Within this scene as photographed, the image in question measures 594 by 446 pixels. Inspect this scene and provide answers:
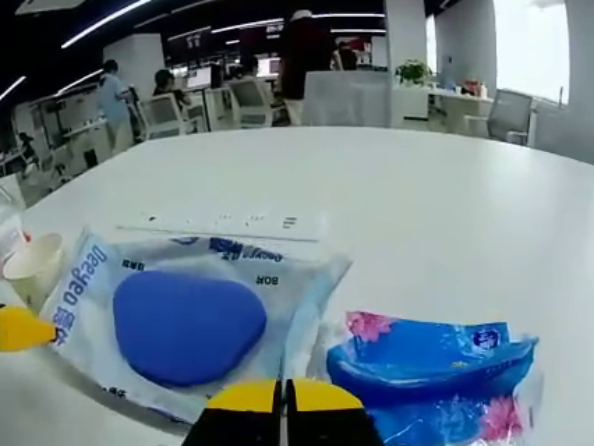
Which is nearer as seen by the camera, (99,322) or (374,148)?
(99,322)

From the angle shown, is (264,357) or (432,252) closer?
(264,357)

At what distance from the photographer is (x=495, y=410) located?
120 mm

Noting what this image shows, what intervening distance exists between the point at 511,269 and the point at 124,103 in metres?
3.827

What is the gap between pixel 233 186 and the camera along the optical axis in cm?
46.1

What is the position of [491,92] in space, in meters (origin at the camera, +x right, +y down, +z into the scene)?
(2.902, -1.983, 3.355)

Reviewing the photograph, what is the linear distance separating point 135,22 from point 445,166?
20.349 feet

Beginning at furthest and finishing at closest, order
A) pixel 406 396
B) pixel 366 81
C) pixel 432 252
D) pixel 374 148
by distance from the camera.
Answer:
pixel 366 81
pixel 374 148
pixel 432 252
pixel 406 396

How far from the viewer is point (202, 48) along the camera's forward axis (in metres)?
2.870

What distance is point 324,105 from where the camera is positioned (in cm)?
139.3

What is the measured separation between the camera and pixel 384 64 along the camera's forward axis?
5.021 m

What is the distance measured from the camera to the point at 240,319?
164 millimetres

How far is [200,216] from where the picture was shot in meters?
0.373

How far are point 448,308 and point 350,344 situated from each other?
0.299 ft

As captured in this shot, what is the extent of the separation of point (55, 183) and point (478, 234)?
501.9 centimetres

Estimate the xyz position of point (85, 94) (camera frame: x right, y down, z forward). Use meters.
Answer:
(-3.870, -2.537, 4.077)

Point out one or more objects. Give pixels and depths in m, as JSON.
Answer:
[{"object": "blue pack", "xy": [435, 382], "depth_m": 0.128}]

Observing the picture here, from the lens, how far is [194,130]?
3.037m
